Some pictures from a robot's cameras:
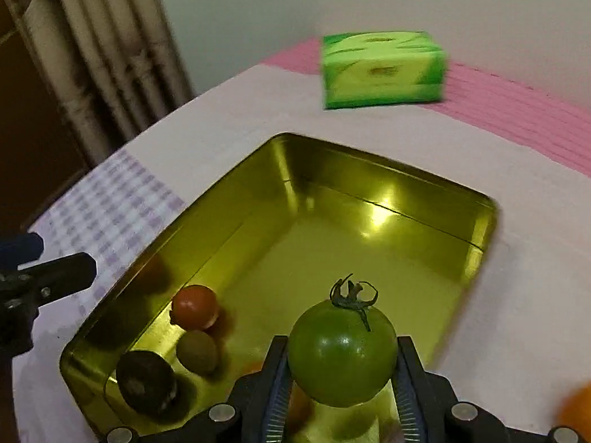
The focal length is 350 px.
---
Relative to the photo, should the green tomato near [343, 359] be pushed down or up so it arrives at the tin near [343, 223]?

up

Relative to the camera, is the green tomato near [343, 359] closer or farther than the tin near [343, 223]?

closer

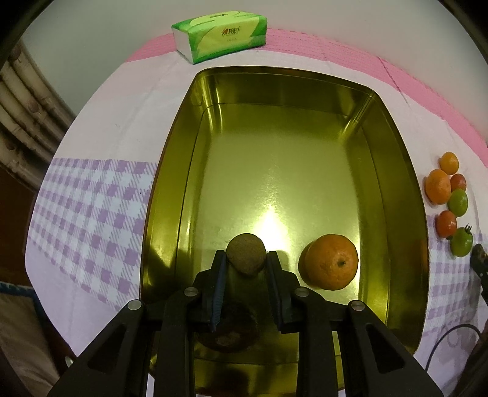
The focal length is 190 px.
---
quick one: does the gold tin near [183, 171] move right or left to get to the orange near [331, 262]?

right

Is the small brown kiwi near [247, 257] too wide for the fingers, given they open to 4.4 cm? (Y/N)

N

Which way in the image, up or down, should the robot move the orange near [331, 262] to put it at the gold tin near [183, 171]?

up

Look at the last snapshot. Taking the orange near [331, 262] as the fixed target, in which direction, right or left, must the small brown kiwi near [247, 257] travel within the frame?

right

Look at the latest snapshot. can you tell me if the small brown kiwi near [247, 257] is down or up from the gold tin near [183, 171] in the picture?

down

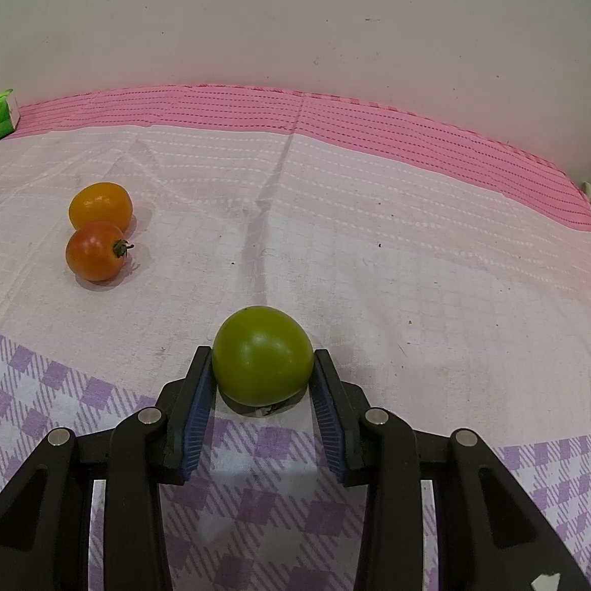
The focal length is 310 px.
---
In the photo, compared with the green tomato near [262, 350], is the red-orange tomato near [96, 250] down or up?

up

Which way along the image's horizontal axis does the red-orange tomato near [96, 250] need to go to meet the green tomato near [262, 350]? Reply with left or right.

right

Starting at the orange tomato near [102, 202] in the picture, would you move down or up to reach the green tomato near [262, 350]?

down

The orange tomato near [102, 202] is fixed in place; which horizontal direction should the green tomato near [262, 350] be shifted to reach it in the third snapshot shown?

left

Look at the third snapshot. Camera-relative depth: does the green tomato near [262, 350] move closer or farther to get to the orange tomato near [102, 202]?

farther

